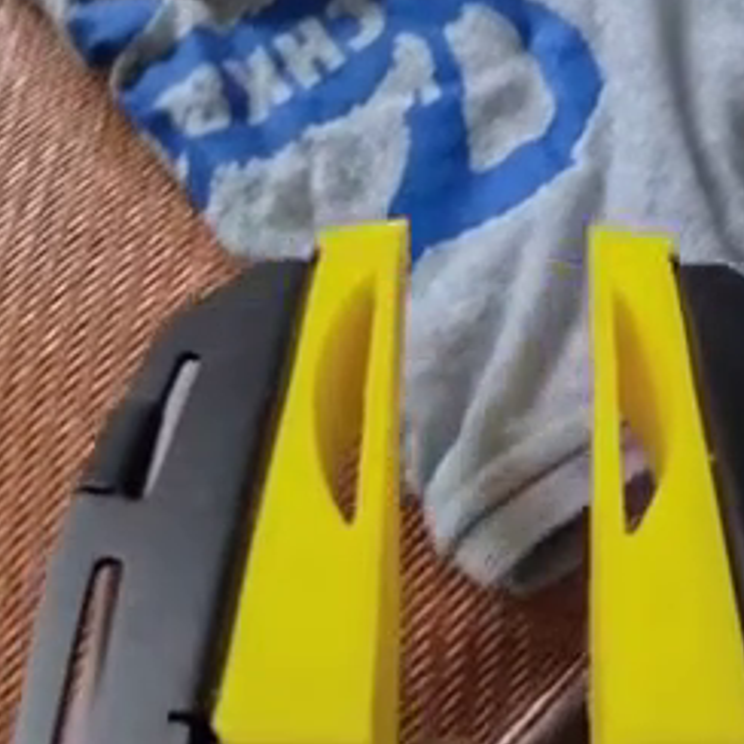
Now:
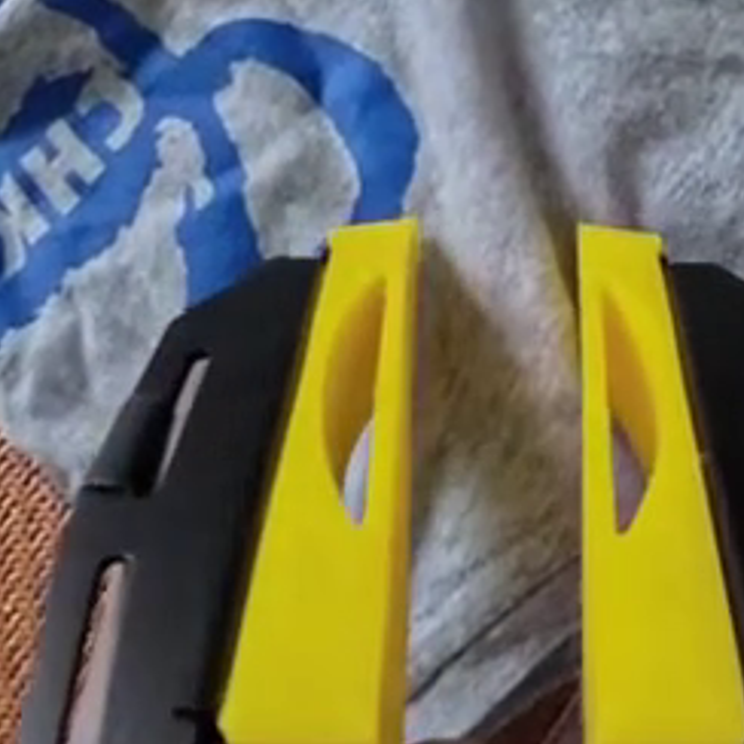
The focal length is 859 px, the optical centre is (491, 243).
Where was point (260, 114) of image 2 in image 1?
[483, 46]
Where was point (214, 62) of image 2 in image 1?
[449, 1]
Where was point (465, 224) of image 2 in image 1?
[630, 145]
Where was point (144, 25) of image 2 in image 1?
out of view
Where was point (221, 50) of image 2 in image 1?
out of view
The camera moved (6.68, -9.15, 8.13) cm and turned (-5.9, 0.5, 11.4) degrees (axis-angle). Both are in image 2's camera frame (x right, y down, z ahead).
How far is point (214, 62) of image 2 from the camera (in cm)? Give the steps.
Match in image 1: (449, 1)
Lens distortion: too large to triangulate
Depth by eye ≈ 36.9 cm
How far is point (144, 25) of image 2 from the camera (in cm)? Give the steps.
Match in image 1: out of view, so can't triangulate
Depth by eye ≈ 37.6 cm
